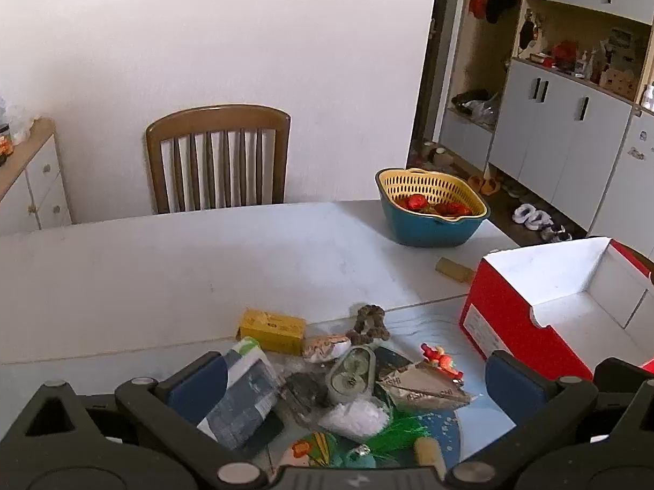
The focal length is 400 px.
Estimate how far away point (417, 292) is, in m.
0.550
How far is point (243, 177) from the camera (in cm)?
127.1
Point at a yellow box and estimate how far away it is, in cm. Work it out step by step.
Position in the image: (279, 333)
Edges: (239, 325), (303, 338)
Size in the image = √((303 − 239)² + (338 − 325)²) = 65 px
Physical size ≈ 7.1 cm
Depth = focal length × physical size / size in the image = 400 × 7.1 / 65 = 43.7 cm
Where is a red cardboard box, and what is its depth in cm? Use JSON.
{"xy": [565, 307], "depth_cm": 55.3}
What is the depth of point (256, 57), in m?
1.108
